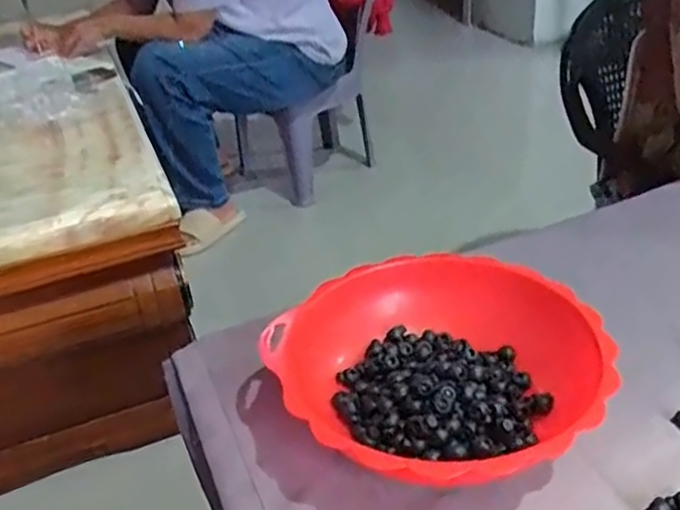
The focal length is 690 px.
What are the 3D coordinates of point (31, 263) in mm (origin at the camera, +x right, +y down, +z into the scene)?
(-463, 13, 1039)

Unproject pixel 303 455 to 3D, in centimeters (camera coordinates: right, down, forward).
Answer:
(-2.8, 15.3, 52.4)

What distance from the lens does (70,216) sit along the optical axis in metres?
1.05

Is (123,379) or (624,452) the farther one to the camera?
(123,379)

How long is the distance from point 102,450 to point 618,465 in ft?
3.46

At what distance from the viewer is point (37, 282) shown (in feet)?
3.47

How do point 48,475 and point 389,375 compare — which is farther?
point 48,475

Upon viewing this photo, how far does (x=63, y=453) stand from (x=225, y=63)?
102.7 centimetres

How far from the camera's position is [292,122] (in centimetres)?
202.9

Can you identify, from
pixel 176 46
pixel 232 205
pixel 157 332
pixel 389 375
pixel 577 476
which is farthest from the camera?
pixel 232 205

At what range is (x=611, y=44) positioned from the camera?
3.731 feet

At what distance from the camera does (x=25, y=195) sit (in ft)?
3.67

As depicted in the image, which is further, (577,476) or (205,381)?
(205,381)

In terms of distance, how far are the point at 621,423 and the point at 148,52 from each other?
1.53 meters

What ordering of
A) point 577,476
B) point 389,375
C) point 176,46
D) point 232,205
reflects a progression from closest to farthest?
point 577,476, point 389,375, point 176,46, point 232,205

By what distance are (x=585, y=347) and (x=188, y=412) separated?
328 millimetres

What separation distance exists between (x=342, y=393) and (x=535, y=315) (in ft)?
0.56

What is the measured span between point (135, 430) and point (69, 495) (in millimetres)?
156

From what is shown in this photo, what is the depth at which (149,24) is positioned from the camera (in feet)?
5.83

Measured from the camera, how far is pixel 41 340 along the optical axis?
1106 millimetres

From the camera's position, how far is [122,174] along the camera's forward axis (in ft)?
3.78

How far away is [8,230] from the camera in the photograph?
3.345 feet

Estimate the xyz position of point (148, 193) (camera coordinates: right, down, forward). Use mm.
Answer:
(-296, -95, 1068)
